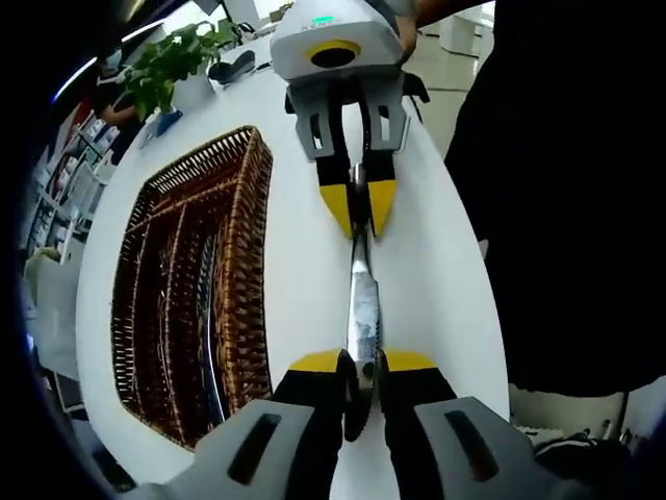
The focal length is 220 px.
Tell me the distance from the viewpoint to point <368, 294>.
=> Looks like 158 millimetres.
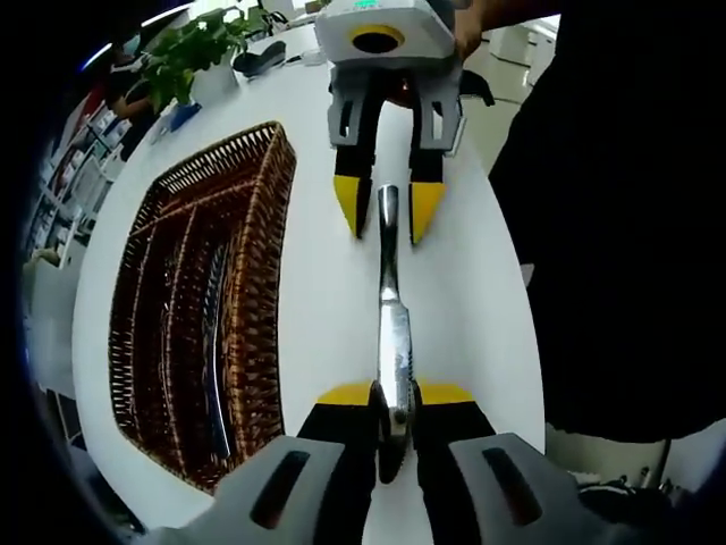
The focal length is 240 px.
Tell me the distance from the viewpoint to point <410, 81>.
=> Looks like 116 millimetres.
